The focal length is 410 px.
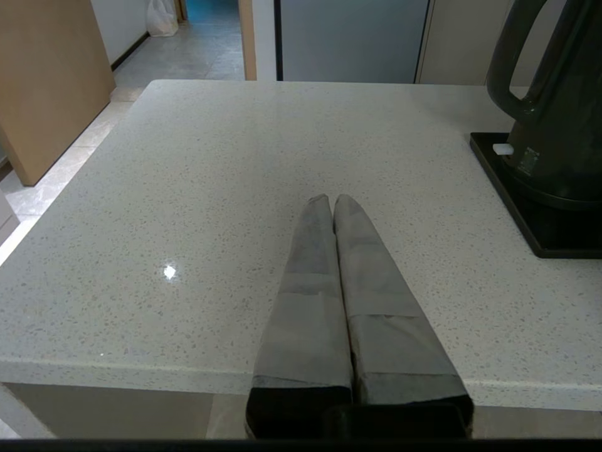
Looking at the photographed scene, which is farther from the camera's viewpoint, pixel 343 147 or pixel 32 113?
pixel 32 113

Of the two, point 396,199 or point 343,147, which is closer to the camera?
point 396,199

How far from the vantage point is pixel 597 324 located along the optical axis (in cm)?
36.3

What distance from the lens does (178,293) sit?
38.9cm

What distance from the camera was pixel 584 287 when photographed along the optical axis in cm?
39.4

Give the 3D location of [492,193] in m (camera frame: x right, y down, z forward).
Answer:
(0.237, -0.040, 0.509)

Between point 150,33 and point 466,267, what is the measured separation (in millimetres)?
4715

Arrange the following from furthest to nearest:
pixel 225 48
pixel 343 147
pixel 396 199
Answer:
1. pixel 225 48
2. pixel 343 147
3. pixel 396 199

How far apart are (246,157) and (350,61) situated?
1499 mm

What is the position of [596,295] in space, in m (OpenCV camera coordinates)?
(0.280, 0.066, 0.387)

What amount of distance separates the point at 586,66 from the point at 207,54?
3884mm

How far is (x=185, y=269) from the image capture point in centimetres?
41.1

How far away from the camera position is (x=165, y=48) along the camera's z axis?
3926 millimetres

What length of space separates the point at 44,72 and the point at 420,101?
7.304 feet

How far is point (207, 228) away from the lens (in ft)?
1.507

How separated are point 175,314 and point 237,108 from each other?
1.405 feet

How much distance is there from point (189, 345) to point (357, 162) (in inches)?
13.25

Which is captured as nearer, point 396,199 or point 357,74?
point 396,199

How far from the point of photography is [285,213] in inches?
18.86

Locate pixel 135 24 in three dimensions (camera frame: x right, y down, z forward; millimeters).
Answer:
(-1559, -1889, 3808)

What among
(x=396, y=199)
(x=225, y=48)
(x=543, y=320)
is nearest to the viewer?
(x=543, y=320)

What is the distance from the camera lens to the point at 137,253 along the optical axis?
0.429m

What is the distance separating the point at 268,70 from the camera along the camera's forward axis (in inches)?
77.43
